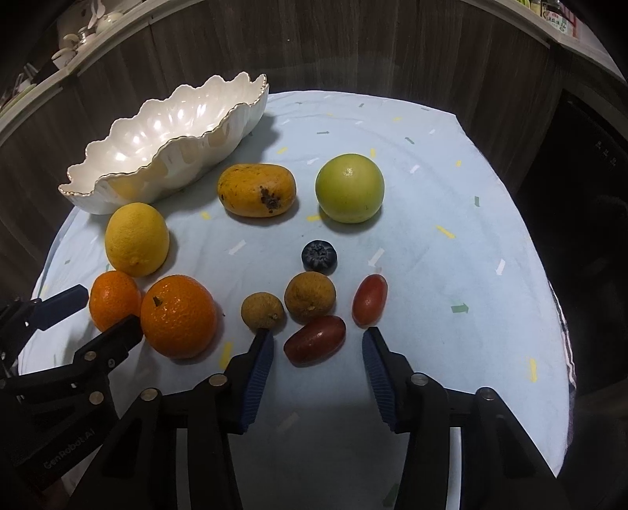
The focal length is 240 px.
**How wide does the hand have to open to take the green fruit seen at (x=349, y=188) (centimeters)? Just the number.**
4.6

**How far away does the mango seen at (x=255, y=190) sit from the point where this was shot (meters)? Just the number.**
0.151

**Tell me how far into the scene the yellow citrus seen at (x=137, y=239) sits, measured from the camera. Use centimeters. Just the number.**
12.6

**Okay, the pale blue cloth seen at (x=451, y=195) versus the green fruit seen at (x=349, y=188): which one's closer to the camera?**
green fruit

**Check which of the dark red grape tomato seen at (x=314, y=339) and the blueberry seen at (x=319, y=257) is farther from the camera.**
blueberry

